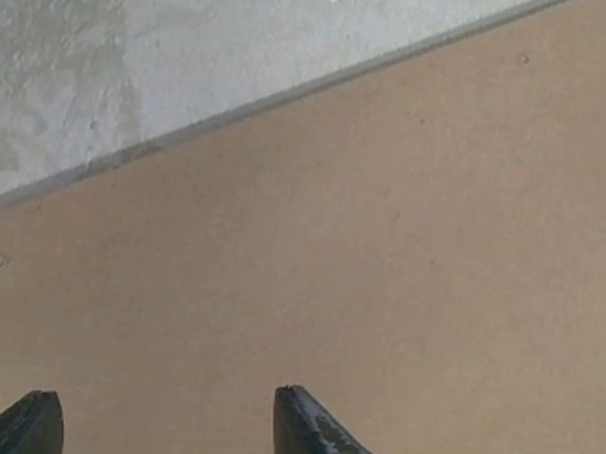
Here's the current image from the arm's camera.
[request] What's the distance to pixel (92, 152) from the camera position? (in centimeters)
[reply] 22.5
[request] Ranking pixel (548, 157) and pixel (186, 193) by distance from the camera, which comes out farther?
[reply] pixel (548, 157)
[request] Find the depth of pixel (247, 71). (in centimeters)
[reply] 24.0
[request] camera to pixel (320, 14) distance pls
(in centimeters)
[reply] 24.7
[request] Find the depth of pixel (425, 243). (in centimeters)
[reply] 27.5
